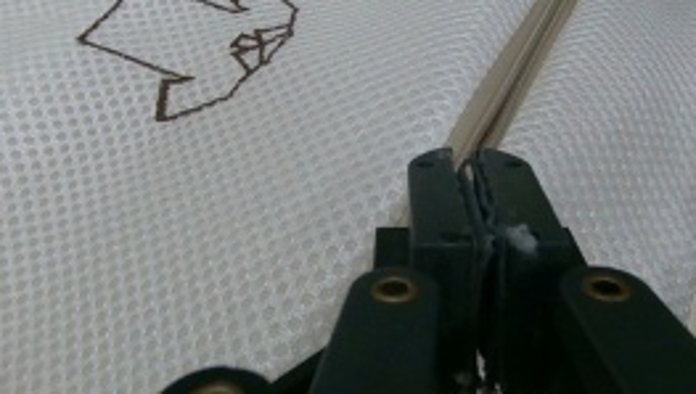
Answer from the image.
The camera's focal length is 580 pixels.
[request] Range to pixel (305, 390)? (in centimeters) A rough figure will do. Number only.
[reply] 7
[request] Estimate how far from the lens pixel (27, 210) is. (in centimeters) A rough figure will do. Number only.
[reply] 17
[request] How far away from the viewer does pixel (366, 360) sit? (in centimeters) A rough figure will do. Number only.
[reply] 6
[request] What depth does the camera see pixel (583, 59) at? (in centimeters) A rough figure will do. Number only.
[reply] 18
[request] distance camera pixel (464, 331)
(in centimeters) A rough figure will do. Number only.
[reply] 8
[request] Compute the depth of pixel (258, 99) in camera coordinates. (in centimeters) A rough figure will do. Number only.
[reply] 18
